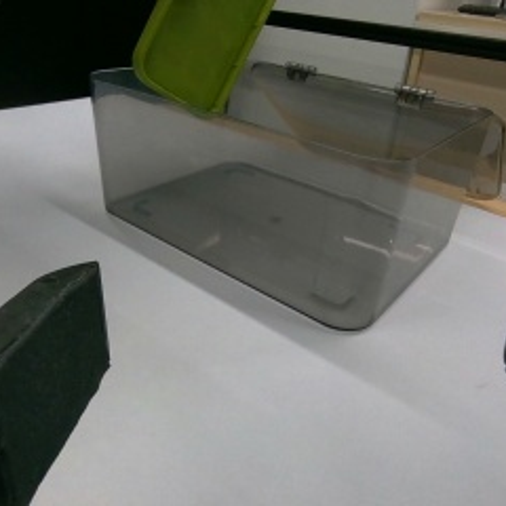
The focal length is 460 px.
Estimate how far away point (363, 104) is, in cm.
36.4
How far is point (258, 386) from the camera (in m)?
0.210
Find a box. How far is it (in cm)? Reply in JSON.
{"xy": [292, 186], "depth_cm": 22.8}
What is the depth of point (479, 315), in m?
0.270
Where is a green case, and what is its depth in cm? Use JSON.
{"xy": [199, 36], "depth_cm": 31.4}
